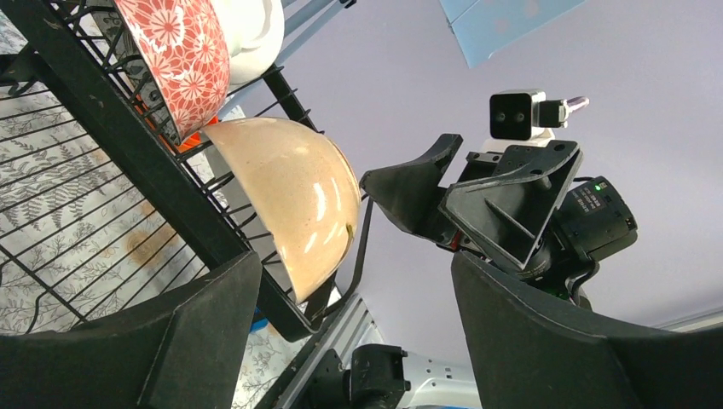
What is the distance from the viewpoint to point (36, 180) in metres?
0.352

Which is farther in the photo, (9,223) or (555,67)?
(555,67)

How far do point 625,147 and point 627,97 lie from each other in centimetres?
8.7

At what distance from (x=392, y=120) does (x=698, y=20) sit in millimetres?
512

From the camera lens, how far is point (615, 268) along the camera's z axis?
69.7cm

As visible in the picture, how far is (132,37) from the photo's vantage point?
0.481 ft

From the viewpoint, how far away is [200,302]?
92 mm

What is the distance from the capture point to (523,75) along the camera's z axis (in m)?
0.659

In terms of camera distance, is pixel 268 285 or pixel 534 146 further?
pixel 534 146

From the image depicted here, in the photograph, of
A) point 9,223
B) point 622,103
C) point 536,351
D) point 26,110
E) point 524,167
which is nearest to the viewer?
point 536,351

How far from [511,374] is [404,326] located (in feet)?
2.596

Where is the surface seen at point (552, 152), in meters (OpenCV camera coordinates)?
(0.136, -0.041, 0.263)

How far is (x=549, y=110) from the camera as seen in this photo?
0.305 meters

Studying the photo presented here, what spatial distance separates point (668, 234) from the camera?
0.661 metres

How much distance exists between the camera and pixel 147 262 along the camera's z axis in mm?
413

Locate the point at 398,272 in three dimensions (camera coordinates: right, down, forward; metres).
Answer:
(0.078, 0.142, 0.818)

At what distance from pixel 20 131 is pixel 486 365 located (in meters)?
0.468
